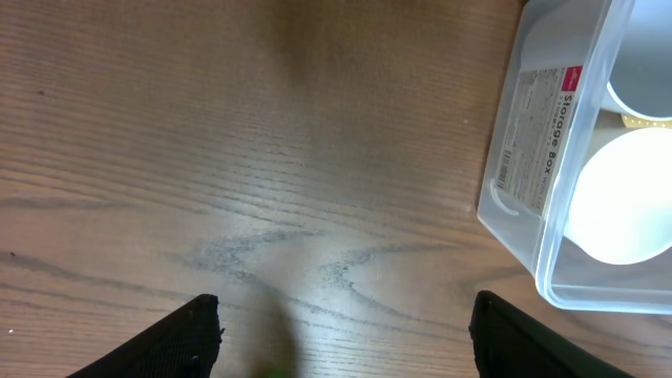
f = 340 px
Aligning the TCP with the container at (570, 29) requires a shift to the right.
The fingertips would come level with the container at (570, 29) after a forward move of 12.7 centimeters.
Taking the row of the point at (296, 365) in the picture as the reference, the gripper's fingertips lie above it.
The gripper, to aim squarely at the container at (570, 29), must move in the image up.
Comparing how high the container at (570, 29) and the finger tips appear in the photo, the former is higher.
